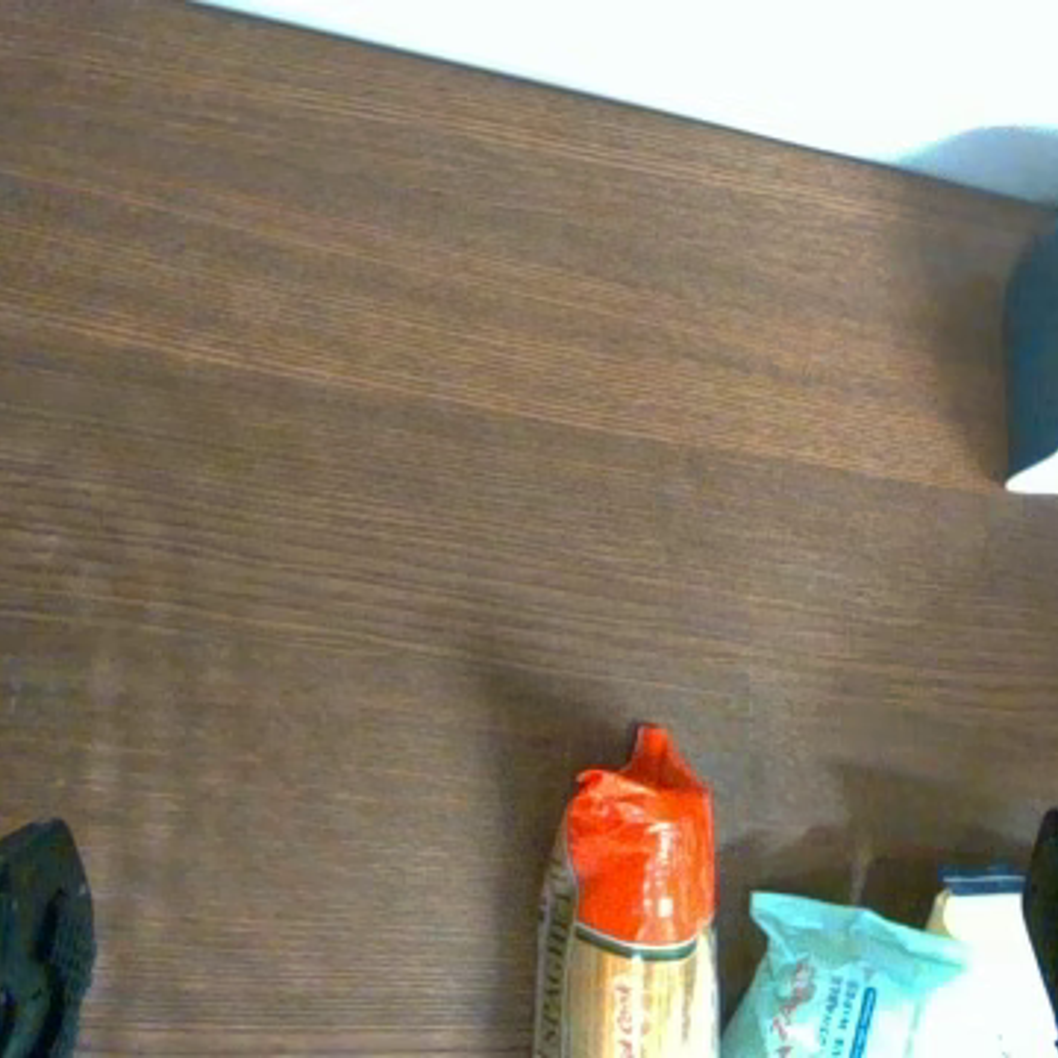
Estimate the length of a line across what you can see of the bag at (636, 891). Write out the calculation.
True size ≈ 6.2 cm
Edges: (545, 891), (715, 891)
Apparent size = 715 − 545 = 170 px
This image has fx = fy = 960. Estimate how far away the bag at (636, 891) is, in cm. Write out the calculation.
Distance = focal length × true size / apparent size = 960 × 6.2 / 170 = 35.0 cm
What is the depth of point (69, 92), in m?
0.378
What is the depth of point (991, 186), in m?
0.469
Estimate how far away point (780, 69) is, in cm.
40.5
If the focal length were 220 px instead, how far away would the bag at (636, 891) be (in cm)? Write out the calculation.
Distance = focal length × true size / apparent size = 220 × 6.2 / 170 = 8.0 cm
